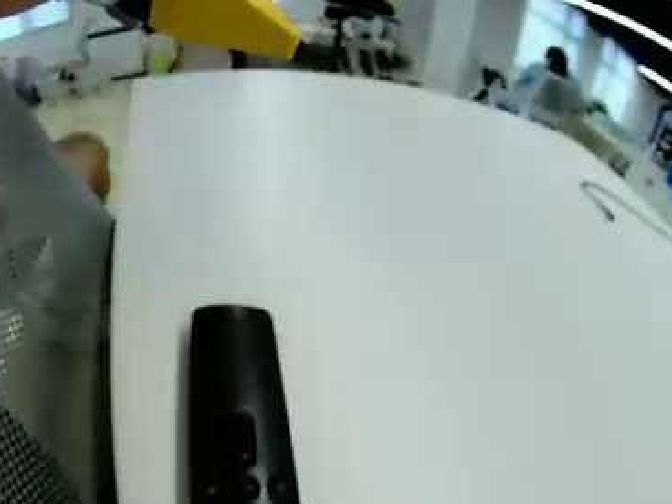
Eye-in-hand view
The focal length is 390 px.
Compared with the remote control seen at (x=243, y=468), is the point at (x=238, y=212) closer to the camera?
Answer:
no
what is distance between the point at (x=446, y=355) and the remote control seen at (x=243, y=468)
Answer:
Approximately 12.4 centimetres.
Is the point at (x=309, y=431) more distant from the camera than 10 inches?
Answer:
no
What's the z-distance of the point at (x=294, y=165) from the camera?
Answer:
Its depth is about 32.9 centimetres.
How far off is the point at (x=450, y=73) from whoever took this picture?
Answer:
Close to 333.7 centimetres.
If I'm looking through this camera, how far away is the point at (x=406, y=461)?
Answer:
The depth is 13.9 centimetres.
